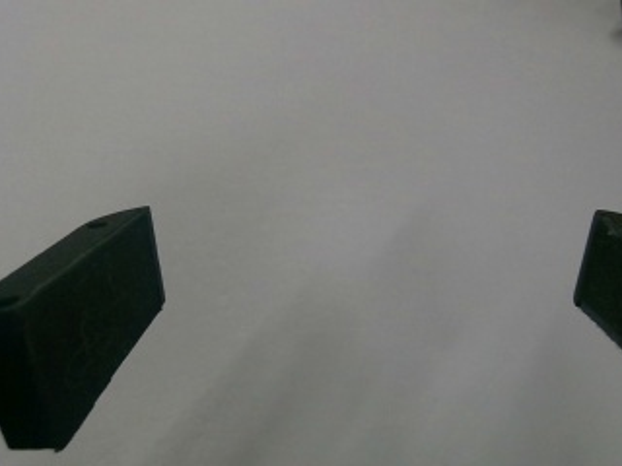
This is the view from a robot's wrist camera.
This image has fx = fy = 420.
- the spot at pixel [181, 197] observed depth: 6.8 inches
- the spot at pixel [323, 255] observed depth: 6.3 inches
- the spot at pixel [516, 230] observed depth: 6.4 inches
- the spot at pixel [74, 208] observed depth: 6.7 inches
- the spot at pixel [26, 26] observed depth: 8.8 inches
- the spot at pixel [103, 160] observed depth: 7.1 inches
